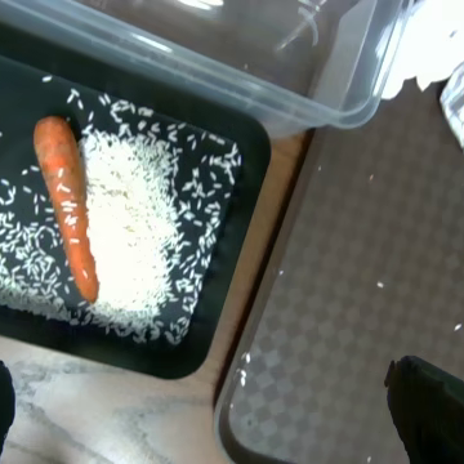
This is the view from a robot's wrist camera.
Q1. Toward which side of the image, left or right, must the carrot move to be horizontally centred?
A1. Right

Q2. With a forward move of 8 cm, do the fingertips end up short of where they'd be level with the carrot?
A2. Yes

